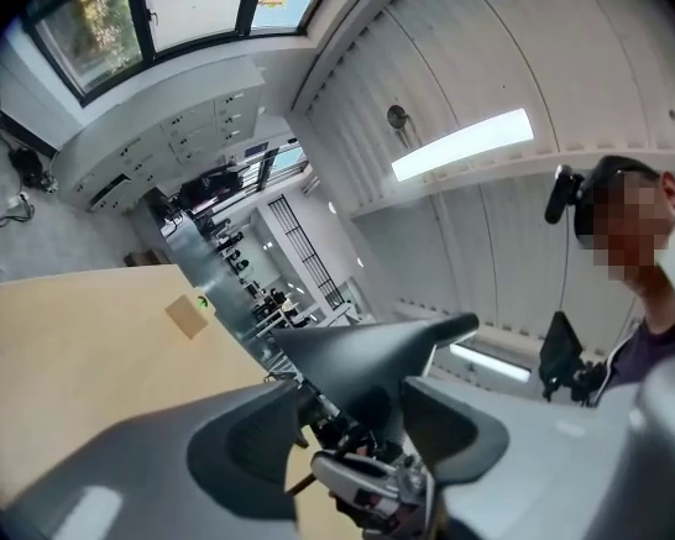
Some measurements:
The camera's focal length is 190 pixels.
Prompt: So how far away from us is point column 296, row 457 in this picture? Use metres.
Response: 0.42

Prompt: Tell me the distance from the camera to point column 396, row 194. Use metres.
Response: 1.98

Prompt: Looking at this photo, what's the depth of point column 464, row 271? Use metres.
Response: 1.93

